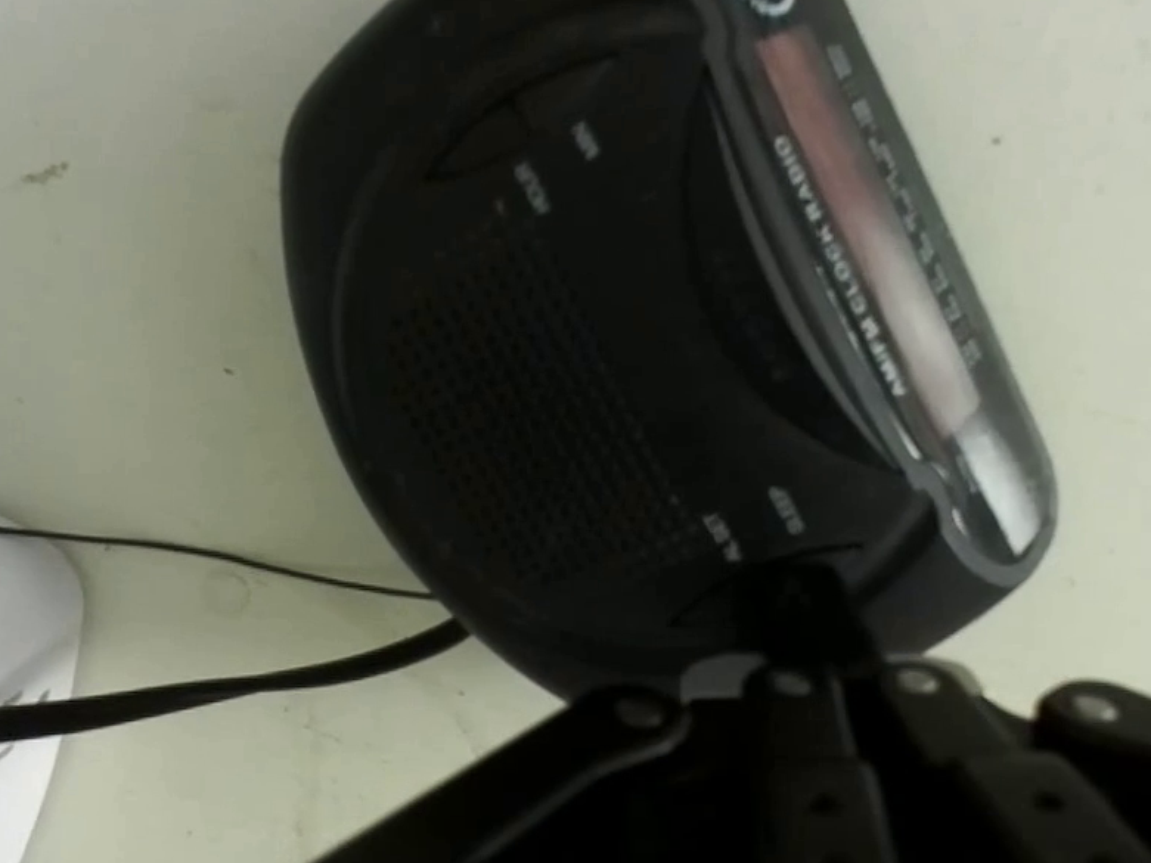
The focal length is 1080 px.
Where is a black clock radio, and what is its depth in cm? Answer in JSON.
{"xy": [539, 351], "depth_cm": 16.0}
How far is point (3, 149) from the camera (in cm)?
20.8
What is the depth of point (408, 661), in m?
0.21
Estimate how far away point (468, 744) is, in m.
0.24
